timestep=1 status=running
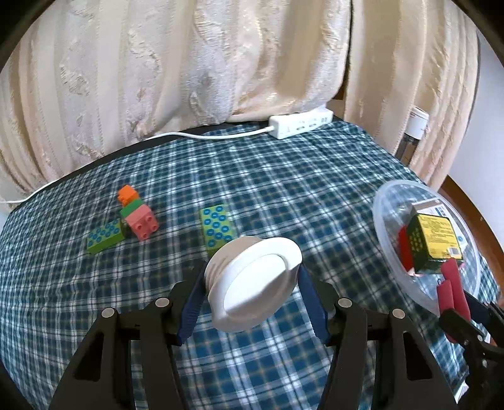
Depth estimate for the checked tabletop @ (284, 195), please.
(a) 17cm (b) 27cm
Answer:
(b) 27cm
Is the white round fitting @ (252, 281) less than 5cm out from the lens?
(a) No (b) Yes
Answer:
(a) No
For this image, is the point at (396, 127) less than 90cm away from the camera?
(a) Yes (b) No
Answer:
(a) Yes
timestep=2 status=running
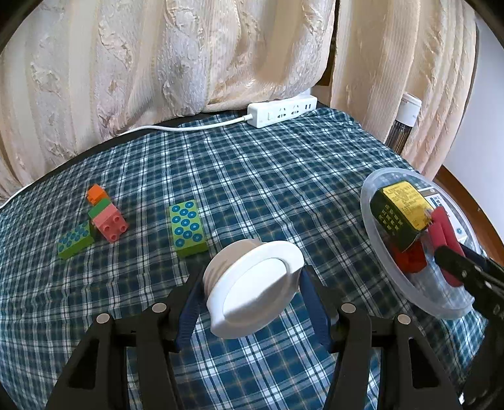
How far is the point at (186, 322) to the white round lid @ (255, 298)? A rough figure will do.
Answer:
4cm.
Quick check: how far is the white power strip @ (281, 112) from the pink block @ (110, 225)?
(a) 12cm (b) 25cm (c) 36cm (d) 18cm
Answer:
(c) 36cm
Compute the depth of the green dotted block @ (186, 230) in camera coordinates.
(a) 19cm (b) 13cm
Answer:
(a) 19cm
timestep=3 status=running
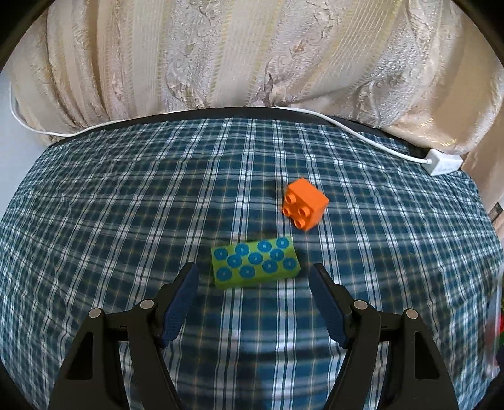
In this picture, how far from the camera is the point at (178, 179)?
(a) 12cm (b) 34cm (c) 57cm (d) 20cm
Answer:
(d) 20cm
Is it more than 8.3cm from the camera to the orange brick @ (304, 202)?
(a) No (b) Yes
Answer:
(b) Yes
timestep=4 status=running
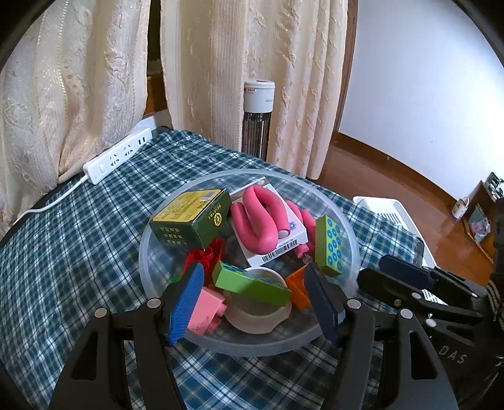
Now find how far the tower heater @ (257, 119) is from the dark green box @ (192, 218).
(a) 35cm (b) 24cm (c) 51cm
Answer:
(c) 51cm
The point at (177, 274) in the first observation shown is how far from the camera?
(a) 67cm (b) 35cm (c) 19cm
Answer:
(c) 19cm
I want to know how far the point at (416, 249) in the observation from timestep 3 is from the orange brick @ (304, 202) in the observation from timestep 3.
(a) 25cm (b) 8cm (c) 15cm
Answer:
(c) 15cm
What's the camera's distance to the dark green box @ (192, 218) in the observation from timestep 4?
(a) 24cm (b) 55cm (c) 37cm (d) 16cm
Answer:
(d) 16cm
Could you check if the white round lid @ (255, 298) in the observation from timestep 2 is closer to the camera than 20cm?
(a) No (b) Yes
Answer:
(b) Yes
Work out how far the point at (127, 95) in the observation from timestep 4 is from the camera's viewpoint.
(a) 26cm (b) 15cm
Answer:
(a) 26cm
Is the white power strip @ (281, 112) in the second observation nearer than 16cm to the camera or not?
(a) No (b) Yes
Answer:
(a) No
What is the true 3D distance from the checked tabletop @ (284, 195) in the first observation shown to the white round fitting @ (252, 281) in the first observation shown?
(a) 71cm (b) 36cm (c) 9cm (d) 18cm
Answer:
(d) 18cm
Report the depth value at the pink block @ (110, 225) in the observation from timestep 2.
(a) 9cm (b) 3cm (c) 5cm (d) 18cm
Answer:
(d) 18cm
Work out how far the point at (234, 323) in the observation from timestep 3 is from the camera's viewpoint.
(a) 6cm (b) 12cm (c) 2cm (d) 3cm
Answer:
(b) 12cm
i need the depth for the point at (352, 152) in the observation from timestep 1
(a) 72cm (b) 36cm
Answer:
(b) 36cm
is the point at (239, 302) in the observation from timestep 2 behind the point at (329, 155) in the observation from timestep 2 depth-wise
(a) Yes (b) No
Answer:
(b) No
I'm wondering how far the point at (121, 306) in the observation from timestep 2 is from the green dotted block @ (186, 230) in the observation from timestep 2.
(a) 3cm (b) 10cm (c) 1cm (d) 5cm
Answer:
(b) 10cm
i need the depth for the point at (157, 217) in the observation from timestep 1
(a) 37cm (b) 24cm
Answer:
(b) 24cm
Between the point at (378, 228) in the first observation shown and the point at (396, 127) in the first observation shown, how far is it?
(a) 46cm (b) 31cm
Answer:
(a) 46cm
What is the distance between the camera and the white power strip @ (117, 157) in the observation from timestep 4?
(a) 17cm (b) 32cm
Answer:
(b) 32cm
